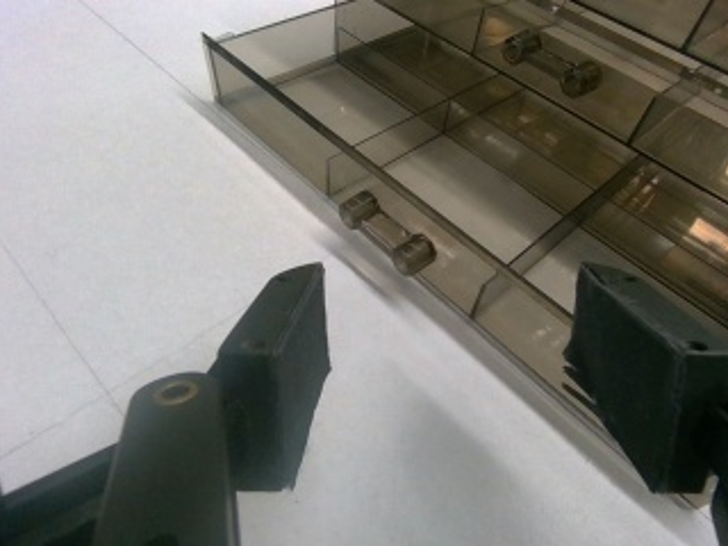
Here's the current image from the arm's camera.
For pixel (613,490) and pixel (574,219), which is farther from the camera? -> pixel (574,219)
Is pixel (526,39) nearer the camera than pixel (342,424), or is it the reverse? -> I'd say pixel (342,424).
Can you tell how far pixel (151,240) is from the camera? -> Estimated at 17.2 cm.
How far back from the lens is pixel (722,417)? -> The depth is 6.3 cm.
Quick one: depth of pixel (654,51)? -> It's about 14.3 cm away.
